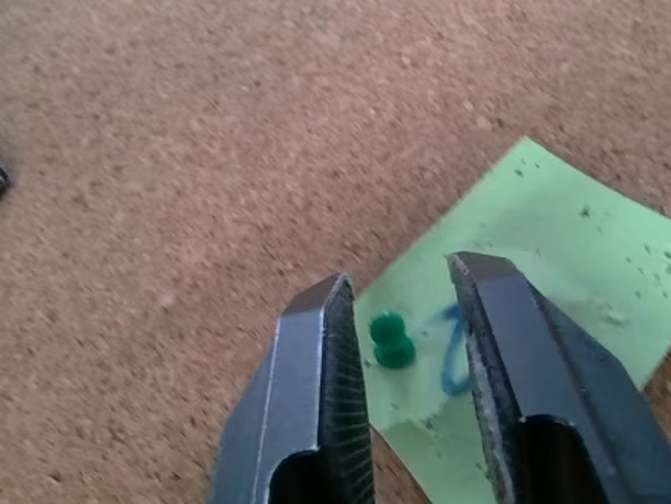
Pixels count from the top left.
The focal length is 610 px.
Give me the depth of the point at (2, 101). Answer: 7.5 in
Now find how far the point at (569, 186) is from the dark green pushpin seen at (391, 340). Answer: 2.2 in
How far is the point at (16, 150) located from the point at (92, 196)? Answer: 1.4 in
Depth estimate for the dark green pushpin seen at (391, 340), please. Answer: 4.7 in
